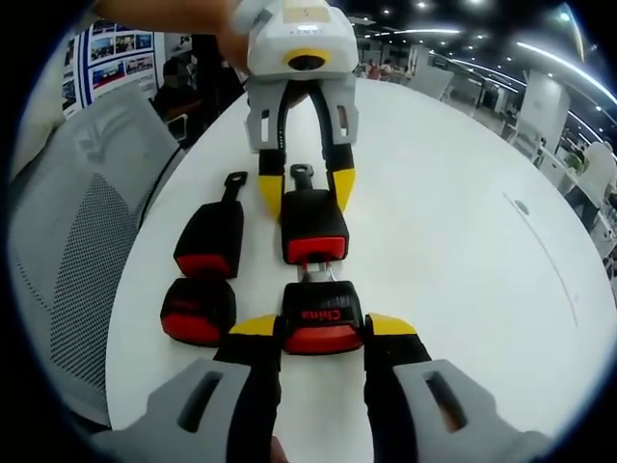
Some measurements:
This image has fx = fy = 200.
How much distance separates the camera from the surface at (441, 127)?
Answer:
16.0 in
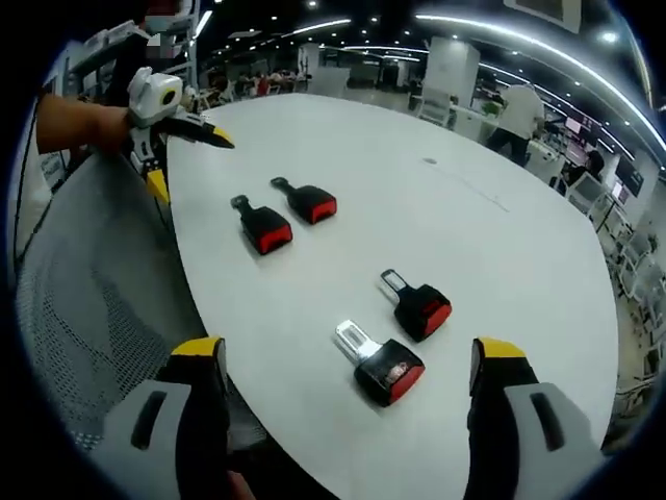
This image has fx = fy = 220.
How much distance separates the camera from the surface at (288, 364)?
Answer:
6.9 in
